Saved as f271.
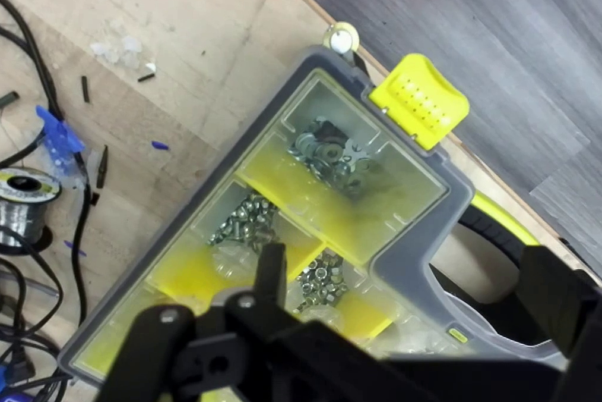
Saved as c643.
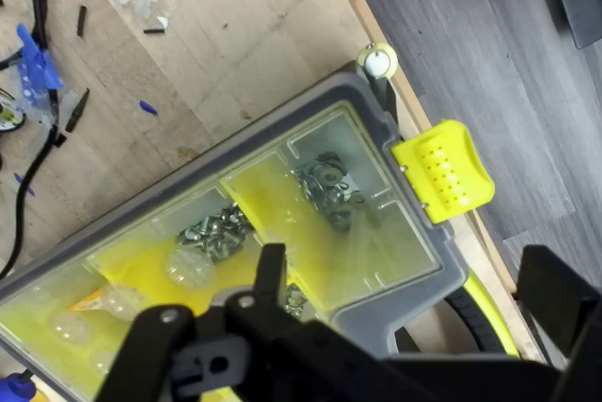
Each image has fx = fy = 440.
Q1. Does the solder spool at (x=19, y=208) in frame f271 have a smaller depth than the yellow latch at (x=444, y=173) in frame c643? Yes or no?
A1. No

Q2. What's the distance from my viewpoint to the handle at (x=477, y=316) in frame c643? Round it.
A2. 30cm

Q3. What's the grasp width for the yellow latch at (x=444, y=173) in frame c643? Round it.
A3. 3cm

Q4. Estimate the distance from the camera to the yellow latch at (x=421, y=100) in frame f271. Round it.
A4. 24cm

